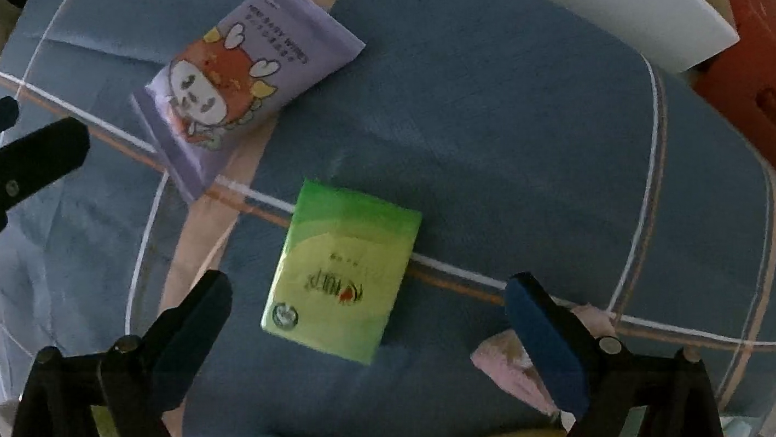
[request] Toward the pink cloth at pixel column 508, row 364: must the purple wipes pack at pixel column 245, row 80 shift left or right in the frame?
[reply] right
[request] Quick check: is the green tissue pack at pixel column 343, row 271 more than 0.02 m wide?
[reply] yes
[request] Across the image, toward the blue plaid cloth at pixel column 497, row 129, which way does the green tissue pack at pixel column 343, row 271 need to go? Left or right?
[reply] right
